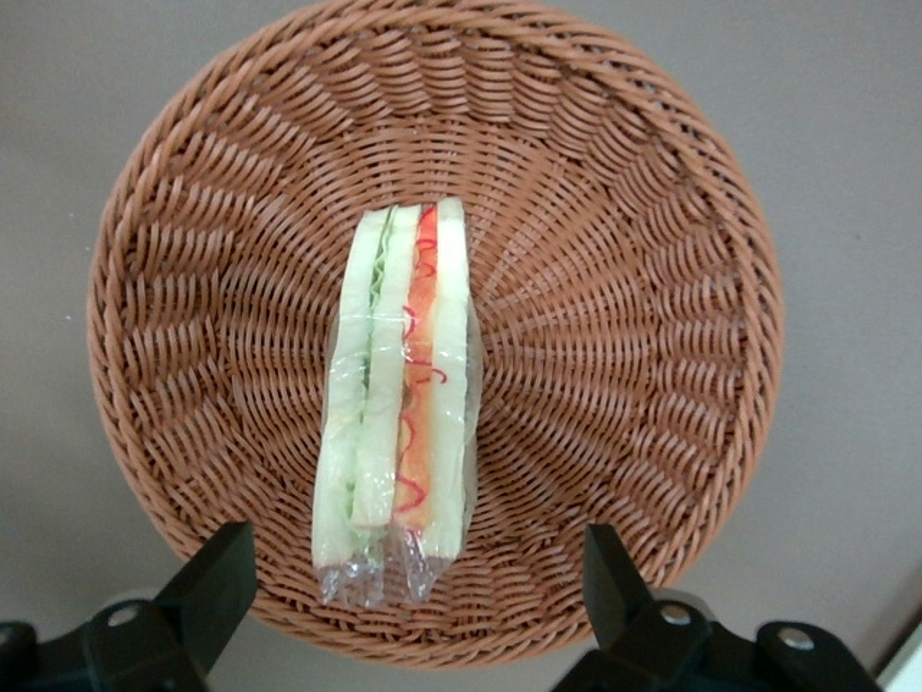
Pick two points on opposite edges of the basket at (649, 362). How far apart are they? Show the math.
Actual size ≈ 29.0 cm
Opposite edges: (88, 333), (781, 333)
Size in the image = 781 - 88 = 693 px
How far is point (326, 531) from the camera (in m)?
0.17
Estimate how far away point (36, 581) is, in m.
0.32
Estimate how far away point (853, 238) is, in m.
0.27
